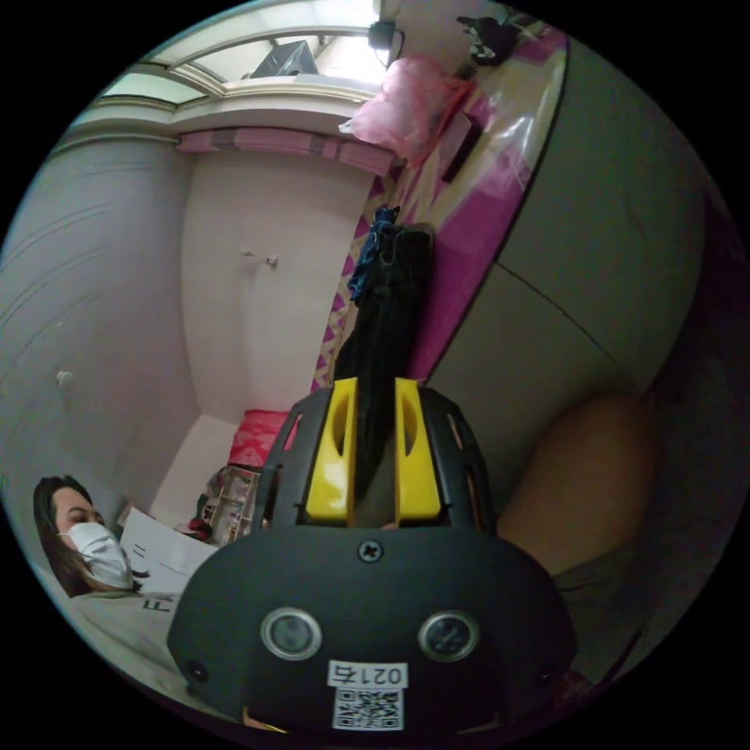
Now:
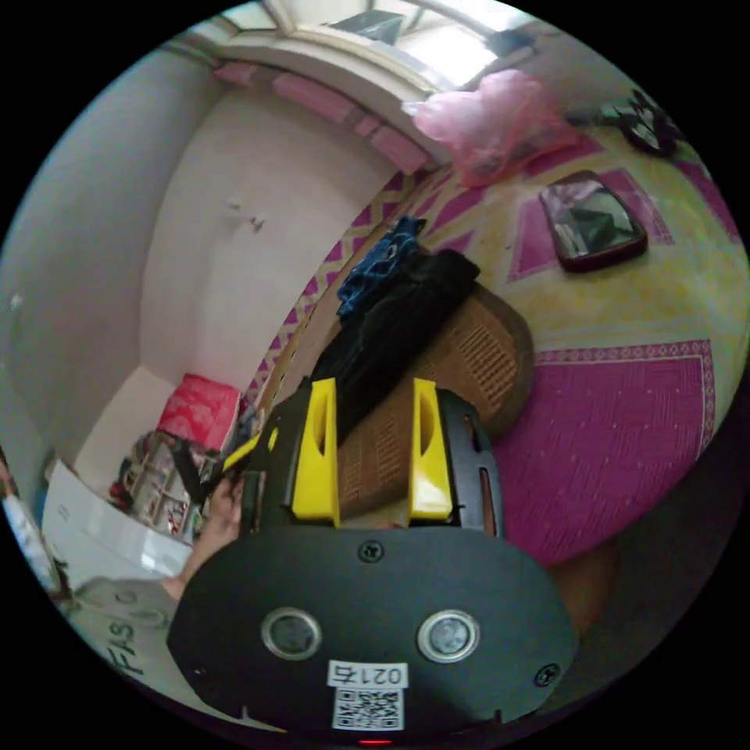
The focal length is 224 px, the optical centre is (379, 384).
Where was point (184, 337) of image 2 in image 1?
[237, 379]
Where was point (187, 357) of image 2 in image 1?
[243, 395]
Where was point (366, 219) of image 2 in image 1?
[365, 228]
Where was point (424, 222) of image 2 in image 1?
[398, 208]
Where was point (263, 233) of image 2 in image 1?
[280, 270]
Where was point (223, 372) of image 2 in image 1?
[280, 401]
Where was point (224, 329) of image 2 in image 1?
[271, 362]
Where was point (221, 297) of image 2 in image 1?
[260, 335]
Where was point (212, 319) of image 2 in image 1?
[258, 357]
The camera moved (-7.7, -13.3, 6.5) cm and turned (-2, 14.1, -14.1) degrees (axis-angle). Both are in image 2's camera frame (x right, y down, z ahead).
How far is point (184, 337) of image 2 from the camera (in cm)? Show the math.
Same point in image 1: (237, 379)
Lens distortion: too large to triangulate
Depth by eye ≈ 216.8 cm
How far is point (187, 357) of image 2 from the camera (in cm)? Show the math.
Same point in image 1: (243, 395)
Lens distortion: too large to triangulate
Depth by eye ≈ 235.4 cm
